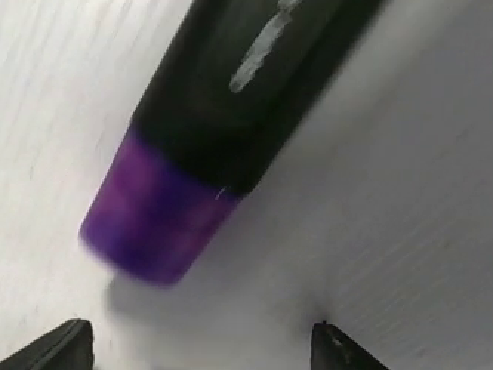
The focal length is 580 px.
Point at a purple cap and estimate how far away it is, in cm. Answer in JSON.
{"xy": [153, 218], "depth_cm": 11.5}
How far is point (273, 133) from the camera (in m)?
0.104
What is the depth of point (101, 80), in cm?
11.9
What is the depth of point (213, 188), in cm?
11.0
